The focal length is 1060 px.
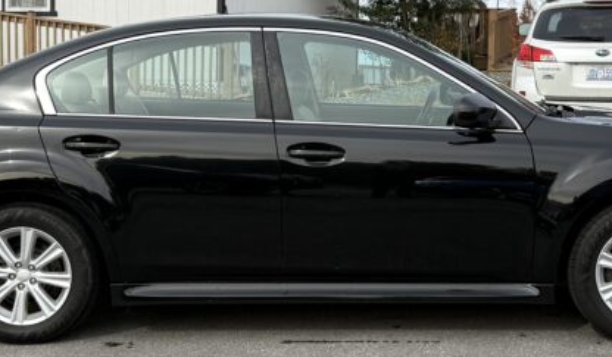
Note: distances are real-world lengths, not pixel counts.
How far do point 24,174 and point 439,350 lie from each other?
212 cm

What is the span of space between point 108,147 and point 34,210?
1.51ft

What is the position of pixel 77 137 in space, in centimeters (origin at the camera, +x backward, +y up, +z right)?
(-510, 20, -109)

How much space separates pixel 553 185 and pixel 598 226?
0.92 feet

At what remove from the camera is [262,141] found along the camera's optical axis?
199 inches

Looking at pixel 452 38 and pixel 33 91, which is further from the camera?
pixel 452 38

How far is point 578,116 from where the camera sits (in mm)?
5346

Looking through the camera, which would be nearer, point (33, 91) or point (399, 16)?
point (33, 91)

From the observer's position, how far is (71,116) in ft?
17.0

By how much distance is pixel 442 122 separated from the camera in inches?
201

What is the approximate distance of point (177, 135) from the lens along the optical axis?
200 inches

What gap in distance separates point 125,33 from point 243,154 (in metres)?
0.90

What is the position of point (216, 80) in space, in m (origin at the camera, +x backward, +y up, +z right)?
(-5.28, 0.49, -0.44)

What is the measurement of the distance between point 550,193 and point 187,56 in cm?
192

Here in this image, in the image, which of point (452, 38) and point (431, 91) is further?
point (452, 38)

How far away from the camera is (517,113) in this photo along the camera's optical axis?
5.06 m

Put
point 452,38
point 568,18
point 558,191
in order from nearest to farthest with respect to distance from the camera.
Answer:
point 558,191 < point 568,18 < point 452,38

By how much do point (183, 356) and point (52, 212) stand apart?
929mm

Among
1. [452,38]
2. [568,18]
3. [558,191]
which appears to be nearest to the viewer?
[558,191]

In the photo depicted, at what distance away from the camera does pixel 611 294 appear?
4961mm

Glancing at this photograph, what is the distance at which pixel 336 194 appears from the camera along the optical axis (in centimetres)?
500

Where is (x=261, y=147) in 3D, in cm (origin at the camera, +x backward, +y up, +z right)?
(-504, 15, -21)

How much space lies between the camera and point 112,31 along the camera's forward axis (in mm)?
5336
